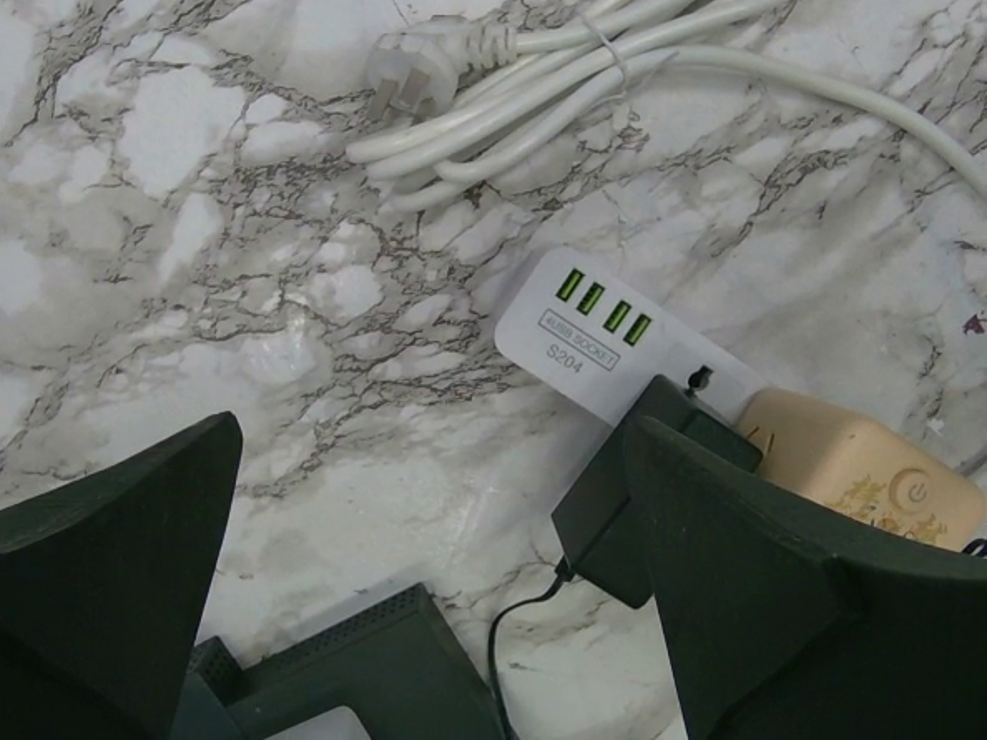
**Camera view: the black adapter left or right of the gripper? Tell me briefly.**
Right, as far as I can tell.

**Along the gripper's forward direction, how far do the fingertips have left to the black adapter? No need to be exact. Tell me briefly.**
Close to 21 mm.

